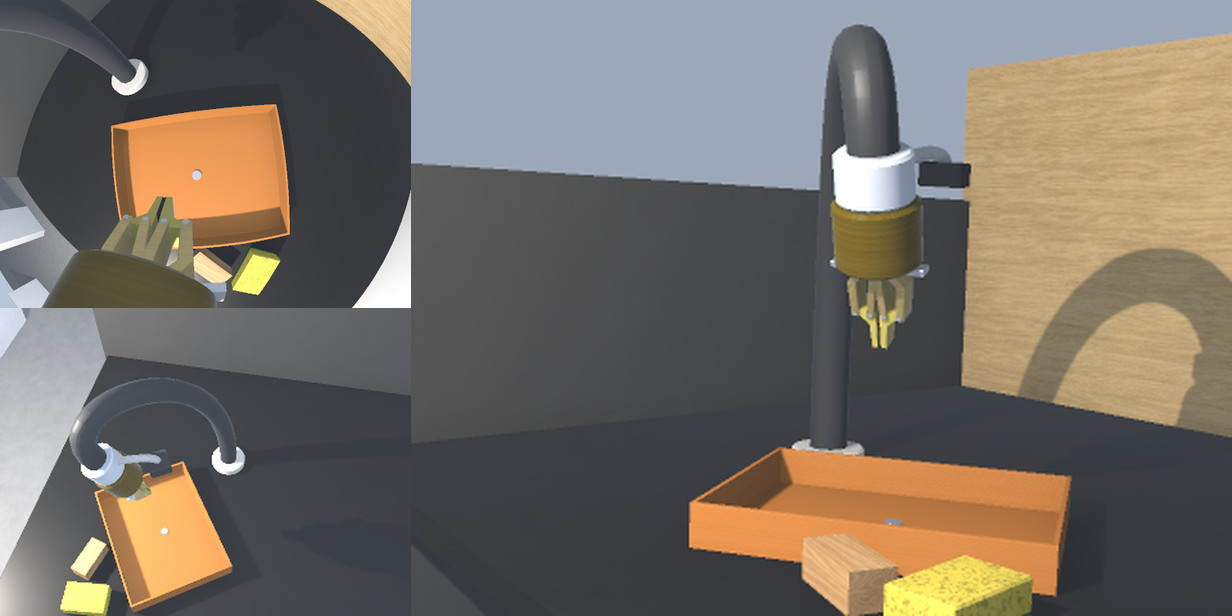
Prompt: The block seen at (211,266), relative to the gripper: left side or right side?
Response: right

Prompt: Tell me the sideways distance I'd have to cover to line up with the sponge seen at (254,271).
Response: right 134 millimeters

Prompt: Looking down the gripper's axis, how far ahead of the tips is the sponge seen at (254,271)?
Response: 60 millimeters

Prompt: Which way, up or down in its own camera frame, should the end effector shift to point directly at the block seen at (211,266)?
Response: down

Prompt: would 100 millimeters of forward travel leave the gripper short of the block seen at (211,266)
Response: no

